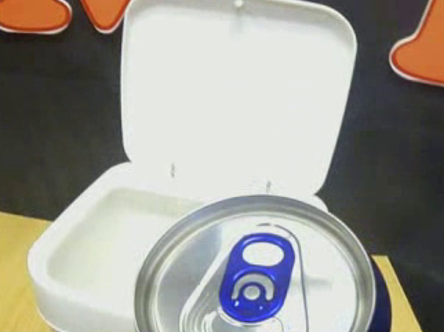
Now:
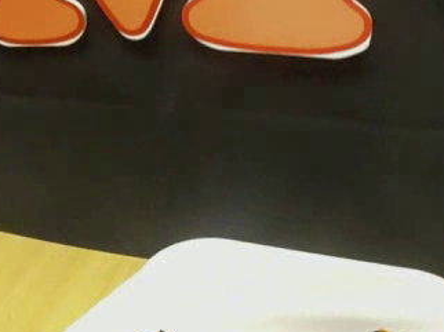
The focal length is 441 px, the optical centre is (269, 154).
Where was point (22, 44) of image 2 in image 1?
[18, 31]
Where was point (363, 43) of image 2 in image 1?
hidden
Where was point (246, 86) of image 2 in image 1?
hidden
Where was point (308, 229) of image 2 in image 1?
hidden
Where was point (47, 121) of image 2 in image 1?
[22, 95]
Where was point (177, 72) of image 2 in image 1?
hidden
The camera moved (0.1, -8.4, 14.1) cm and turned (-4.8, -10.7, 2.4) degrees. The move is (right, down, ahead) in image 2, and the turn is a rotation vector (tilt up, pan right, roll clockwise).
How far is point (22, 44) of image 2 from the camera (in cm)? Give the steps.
Same point in image 1: (18, 31)
Lens distortion: too large to triangulate
Depth by eye ~ 34.8 cm
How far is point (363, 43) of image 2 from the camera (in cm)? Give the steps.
Same point in image 1: hidden, so can't triangulate
Depth by eye ~ 31.5 cm
